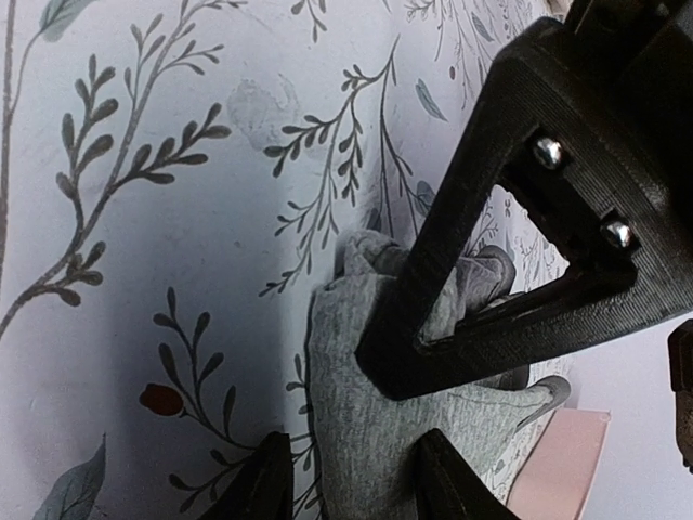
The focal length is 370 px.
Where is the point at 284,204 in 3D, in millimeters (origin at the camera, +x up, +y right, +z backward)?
(14, -17, -94)

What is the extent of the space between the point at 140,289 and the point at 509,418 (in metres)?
0.128

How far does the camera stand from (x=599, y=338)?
2.44 inches

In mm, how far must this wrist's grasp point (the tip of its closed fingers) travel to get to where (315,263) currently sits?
52

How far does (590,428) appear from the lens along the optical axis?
366 mm

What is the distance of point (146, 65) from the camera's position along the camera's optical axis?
64 mm

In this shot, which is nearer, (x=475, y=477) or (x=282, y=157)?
(x=475, y=477)

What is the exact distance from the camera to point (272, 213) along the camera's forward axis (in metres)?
0.091

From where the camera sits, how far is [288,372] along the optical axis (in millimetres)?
97

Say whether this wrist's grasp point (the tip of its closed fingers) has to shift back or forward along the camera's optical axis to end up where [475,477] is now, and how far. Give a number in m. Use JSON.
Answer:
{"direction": "back", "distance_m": 0.029}

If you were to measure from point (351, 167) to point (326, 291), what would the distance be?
39 millimetres

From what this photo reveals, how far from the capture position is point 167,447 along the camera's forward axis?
7.1cm

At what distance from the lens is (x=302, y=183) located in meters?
0.098

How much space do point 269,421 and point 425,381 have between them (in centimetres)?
4.4

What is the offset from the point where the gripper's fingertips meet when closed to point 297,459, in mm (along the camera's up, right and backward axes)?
(-10, -17, -7)

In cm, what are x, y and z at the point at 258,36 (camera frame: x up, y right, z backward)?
(5.8, -2.4, -8.3)

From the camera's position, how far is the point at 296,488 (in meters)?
0.100

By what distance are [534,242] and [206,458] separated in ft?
0.893

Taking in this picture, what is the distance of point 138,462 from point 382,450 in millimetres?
62

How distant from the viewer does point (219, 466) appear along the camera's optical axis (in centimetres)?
8.1

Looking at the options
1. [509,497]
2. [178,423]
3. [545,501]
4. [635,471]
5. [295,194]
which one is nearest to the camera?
[178,423]

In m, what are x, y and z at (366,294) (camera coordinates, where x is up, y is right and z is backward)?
(-0.009, 0.005, -0.091)

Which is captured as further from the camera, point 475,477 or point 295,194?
point 295,194

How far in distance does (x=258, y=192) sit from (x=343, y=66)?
0.172 ft

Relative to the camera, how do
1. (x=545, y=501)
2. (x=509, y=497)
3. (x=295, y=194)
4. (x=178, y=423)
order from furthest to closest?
1. (x=509, y=497)
2. (x=545, y=501)
3. (x=295, y=194)
4. (x=178, y=423)

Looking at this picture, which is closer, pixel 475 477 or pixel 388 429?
pixel 475 477

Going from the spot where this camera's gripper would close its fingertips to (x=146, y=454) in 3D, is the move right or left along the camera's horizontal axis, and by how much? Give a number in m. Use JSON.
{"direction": "left", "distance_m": 0.047}
